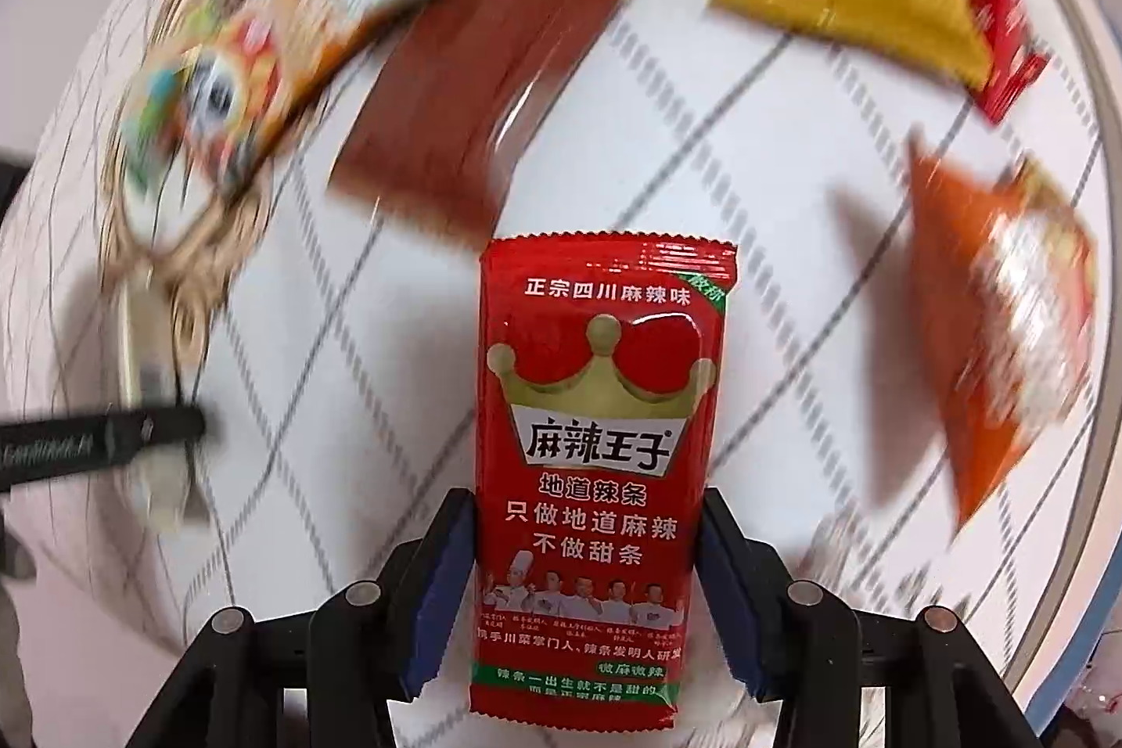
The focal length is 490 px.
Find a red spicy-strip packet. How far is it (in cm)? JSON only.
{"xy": [598, 408], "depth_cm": 9.4}
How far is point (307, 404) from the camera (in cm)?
15.6
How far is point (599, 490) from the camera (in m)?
0.095
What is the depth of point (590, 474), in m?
0.095
